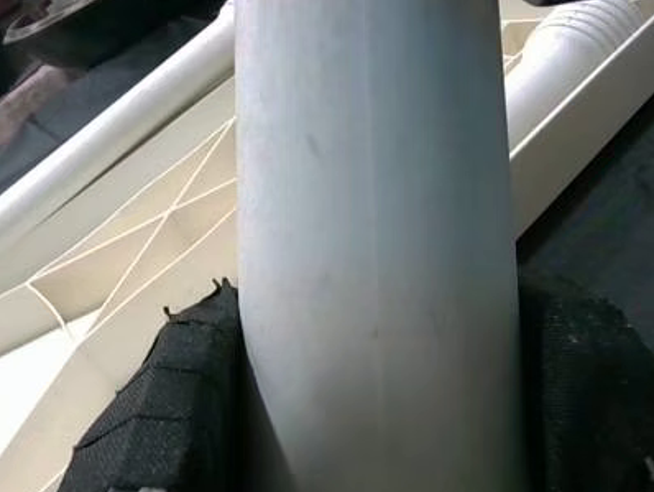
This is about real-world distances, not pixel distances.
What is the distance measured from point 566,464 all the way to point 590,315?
17 mm

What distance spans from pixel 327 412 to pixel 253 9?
1.91 inches

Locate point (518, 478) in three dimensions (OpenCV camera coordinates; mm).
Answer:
(22, 27, 77)

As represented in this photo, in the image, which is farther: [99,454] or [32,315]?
[32,315]

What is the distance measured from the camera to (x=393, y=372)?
7.2cm

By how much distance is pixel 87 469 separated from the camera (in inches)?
2.54

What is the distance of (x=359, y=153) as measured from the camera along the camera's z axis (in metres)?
0.07

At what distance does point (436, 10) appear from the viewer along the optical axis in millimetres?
76

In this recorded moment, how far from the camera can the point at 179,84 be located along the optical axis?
453 mm

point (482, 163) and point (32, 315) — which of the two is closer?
point (482, 163)

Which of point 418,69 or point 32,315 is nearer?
point 418,69

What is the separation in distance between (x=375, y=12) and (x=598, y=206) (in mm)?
198

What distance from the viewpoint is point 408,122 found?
2.92 inches

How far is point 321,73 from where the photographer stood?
0.07 m

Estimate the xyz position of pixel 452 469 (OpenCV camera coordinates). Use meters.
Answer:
(0.014, 0.024, 0.073)

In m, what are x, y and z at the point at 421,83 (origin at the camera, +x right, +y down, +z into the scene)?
(0.011, -0.018, 0.075)

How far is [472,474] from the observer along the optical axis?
0.240ft

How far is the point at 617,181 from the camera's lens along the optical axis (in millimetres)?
254
